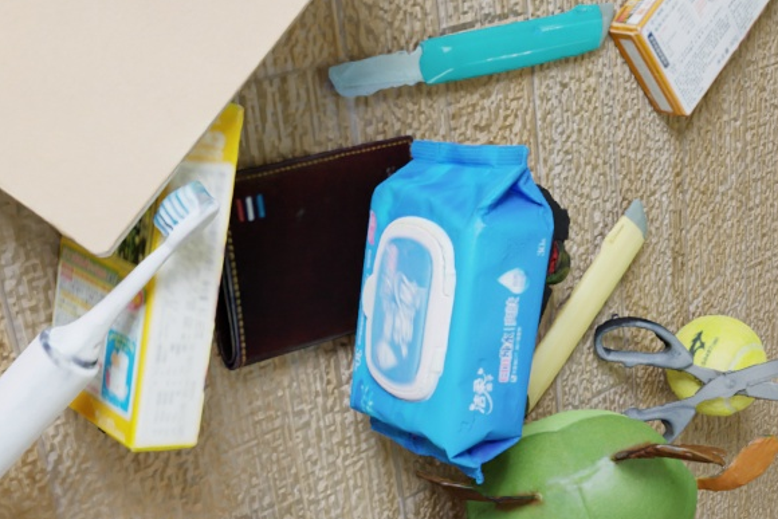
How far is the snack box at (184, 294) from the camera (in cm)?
50.2
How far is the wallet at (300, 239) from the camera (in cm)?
60.6
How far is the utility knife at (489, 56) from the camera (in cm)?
64.5
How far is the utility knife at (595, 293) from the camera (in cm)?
73.8
